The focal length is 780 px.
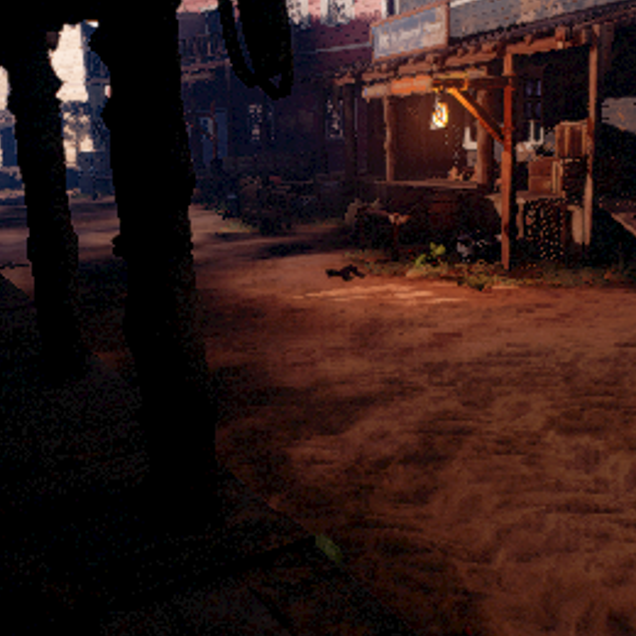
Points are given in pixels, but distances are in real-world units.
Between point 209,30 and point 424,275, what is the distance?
22925 millimetres

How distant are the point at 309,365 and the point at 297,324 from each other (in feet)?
6.13

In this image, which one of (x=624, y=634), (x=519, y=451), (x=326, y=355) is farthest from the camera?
(x=326, y=355)

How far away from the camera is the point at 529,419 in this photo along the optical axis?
683cm

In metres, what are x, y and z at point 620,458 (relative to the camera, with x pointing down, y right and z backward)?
(1.05, 2.24, -6.05)

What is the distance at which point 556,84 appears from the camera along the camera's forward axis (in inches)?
620

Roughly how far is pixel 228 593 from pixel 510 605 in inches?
83.4

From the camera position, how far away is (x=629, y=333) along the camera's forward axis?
9275mm

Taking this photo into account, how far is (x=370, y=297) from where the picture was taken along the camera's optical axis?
1163 centimetres

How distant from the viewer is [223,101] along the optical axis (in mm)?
32052

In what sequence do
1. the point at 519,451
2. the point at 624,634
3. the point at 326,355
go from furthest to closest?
the point at 326,355, the point at 519,451, the point at 624,634

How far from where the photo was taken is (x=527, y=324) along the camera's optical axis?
985 cm

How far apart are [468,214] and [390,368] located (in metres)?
8.18

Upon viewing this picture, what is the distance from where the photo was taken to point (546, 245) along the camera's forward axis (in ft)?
44.6

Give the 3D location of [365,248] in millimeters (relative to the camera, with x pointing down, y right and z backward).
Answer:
(-1417, 938, -15968)

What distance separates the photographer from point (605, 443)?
6.31 meters

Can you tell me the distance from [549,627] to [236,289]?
29.8 feet

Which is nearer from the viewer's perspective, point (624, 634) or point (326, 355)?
point (624, 634)

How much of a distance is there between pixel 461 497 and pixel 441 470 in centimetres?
43

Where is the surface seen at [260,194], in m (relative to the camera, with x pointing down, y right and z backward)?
(-3.47, -1.64, -21.86)

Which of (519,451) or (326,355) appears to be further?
(326,355)

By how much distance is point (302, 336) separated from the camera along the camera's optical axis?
9.74 metres
